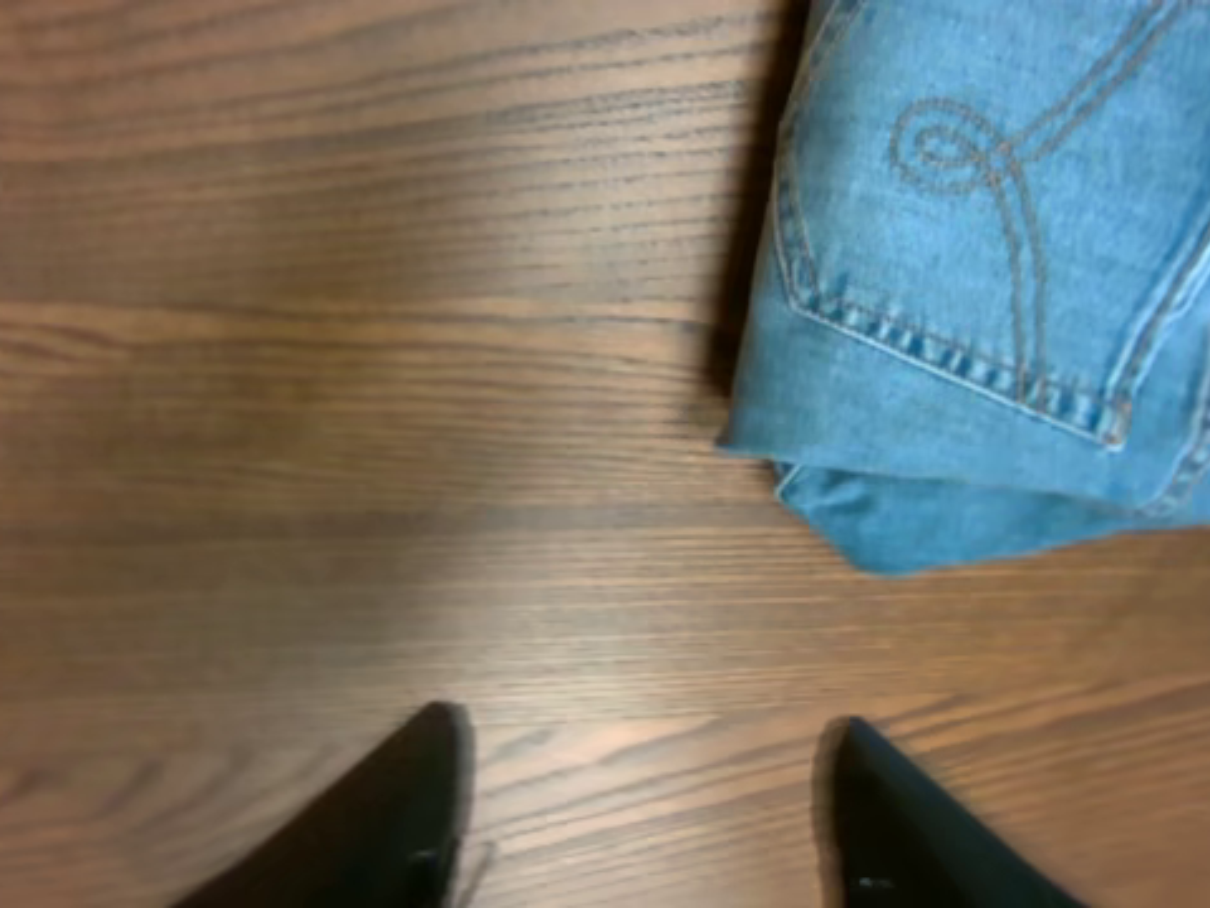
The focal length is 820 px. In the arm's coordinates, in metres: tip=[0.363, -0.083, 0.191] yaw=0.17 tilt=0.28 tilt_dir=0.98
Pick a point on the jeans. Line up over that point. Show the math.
Jeans: at (1097, 336)
Spot straight below the gripper: (534, 411)
Offset right in the picture ~ 0.165 m
Offset up in the picture ~ 0.033 m
Picture right, in the arm's axes = (cos(yaw), sin(yaw)) = (cos(0.17), sin(0.17)) = (0.986, 0.169)
Picture up, in the arm's axes = (-sin(yaw), cos(yaw)) = (-0.169, 0.986)
Move = offset right * picture right + offset up * picture up = 0.165 * (0.986, 0.169) + 0.033 * (-0.169, 0.986) = (0.157, 0.060) m
New position = tip + move = (0.363, -0.083) + (0.157, 0.060) = (0.520, -0.023) m
Length of the move = sqrt(0.157**2 + 0.060**2) = 0.168 m
Lined up before the move (within 0.02 m)? 0.168 >= 0.02, so no
